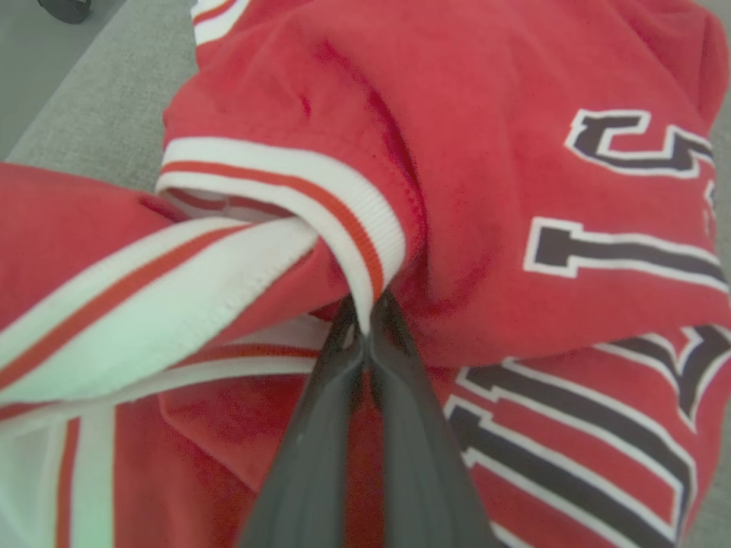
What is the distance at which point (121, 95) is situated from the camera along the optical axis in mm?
147

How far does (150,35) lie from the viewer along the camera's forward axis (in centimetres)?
16.3

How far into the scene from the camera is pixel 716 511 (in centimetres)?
11.7

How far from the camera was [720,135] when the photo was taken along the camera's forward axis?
0.171 meters

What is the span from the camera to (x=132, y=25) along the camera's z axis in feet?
0.548

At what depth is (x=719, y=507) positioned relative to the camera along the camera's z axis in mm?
118

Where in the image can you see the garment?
(484, 190)
